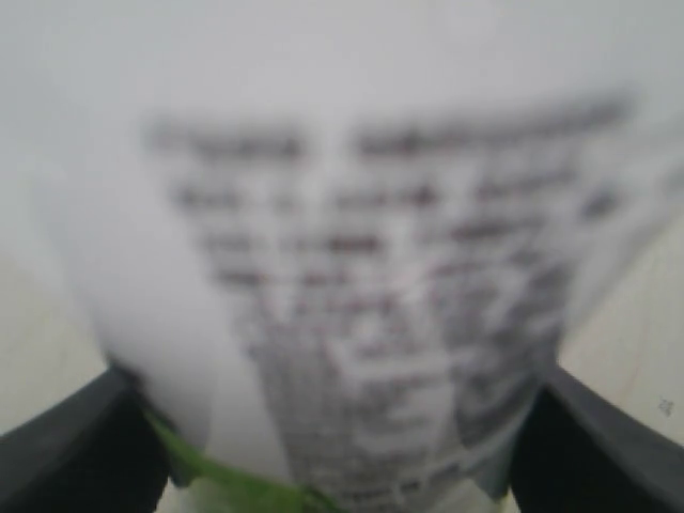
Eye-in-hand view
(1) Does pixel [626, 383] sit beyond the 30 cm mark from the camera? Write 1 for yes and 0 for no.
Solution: 0
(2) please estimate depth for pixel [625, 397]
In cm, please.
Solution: 14.3 cm
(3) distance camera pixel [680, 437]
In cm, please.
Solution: 13.6 cm
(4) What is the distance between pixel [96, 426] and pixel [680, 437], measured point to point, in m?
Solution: 0.139 m
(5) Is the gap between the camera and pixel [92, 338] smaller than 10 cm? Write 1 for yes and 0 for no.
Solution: 0
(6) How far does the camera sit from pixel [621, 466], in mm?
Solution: 66 mm
